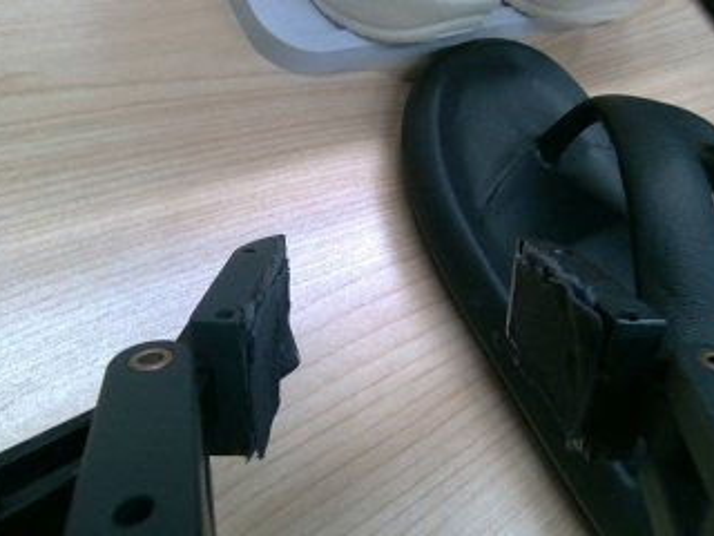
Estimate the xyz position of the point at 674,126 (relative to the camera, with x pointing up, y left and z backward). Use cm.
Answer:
(4.7, -10.6, -16.1)

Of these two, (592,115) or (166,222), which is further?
(592,115)

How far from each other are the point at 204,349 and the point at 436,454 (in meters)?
0.10

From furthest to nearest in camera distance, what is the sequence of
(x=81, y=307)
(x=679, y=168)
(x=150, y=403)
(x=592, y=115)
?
(x=592, y=115)
(x=679, y=168)
(x=81, y=307)
(x=150, y=403)

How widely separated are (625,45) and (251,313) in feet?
1.00

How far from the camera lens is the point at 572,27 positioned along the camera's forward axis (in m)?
0.27

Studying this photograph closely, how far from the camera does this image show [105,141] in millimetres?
150

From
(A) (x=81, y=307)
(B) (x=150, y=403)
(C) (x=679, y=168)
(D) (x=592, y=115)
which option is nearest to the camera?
(B) (x=150, y=403)

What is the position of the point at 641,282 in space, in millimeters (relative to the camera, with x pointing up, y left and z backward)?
(-4, -87, -148)

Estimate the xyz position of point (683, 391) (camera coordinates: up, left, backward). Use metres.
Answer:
(-0.017, -0.045, -0.066)

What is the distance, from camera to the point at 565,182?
198 mm

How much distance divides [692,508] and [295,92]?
169 millimetres

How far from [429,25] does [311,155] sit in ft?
0.22

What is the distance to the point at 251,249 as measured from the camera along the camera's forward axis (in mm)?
98

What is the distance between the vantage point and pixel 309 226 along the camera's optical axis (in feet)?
0.54

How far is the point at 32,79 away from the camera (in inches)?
5.85

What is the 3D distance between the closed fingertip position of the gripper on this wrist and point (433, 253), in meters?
0.06

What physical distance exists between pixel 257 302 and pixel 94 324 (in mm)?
76

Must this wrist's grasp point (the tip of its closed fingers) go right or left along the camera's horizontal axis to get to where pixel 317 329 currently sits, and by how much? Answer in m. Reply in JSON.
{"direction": "left", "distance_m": 0.021}

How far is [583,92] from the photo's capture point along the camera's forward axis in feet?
0.71

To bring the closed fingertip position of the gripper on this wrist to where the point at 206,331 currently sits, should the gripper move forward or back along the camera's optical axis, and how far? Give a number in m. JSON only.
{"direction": "back", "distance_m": 0.039}

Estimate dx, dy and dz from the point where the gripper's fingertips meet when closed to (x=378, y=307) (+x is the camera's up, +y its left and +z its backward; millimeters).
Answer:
(-11, 2, -52)

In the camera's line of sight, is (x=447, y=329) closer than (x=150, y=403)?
No

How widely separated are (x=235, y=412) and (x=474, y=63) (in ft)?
0.57

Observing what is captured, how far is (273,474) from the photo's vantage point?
13.4 centimetres

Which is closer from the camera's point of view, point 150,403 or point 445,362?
point 150,403

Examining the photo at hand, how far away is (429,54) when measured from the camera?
0.22m
